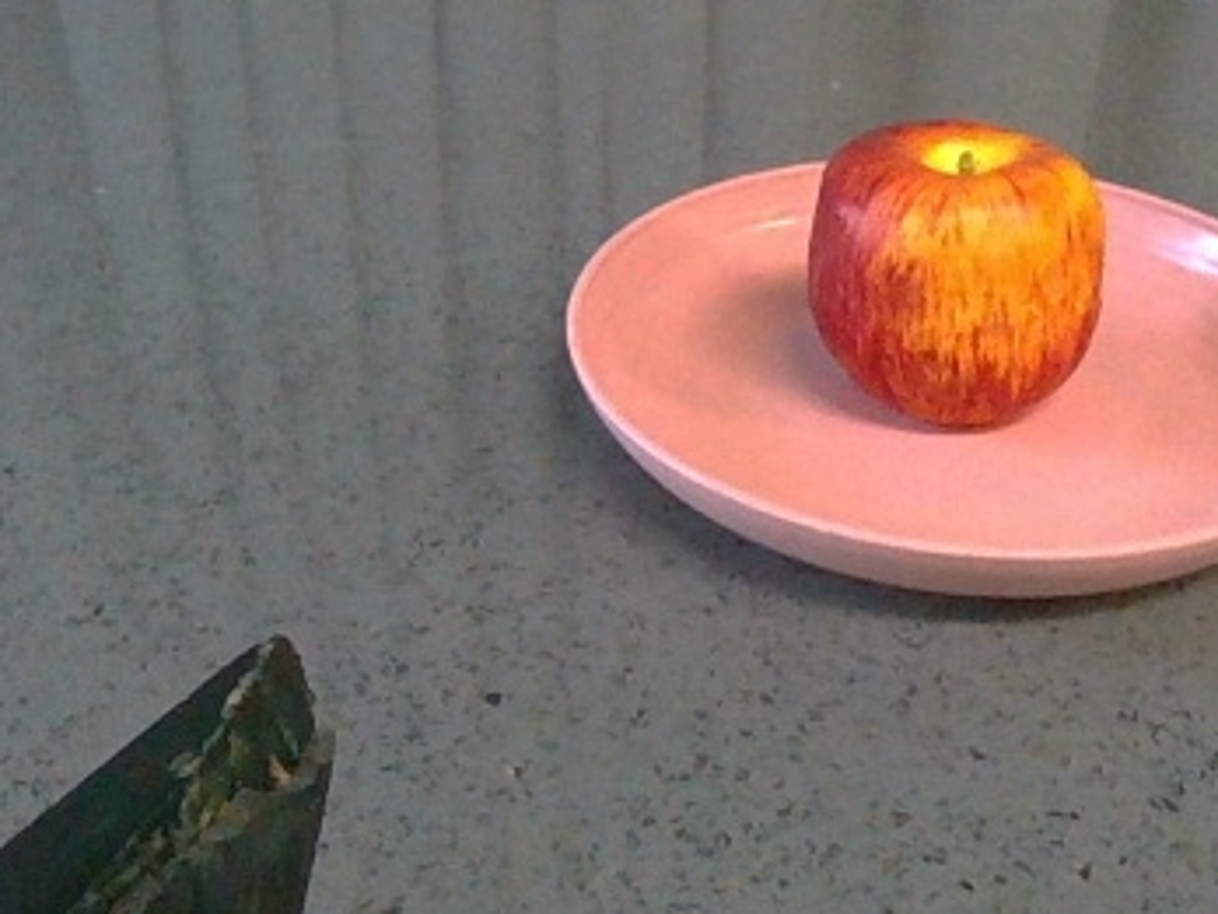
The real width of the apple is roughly 67mm.
